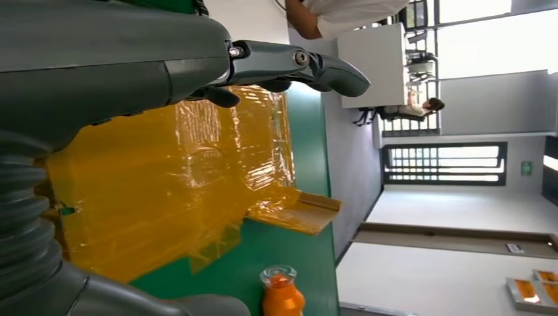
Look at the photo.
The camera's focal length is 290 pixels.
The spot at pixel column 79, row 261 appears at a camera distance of 0.247 meters.
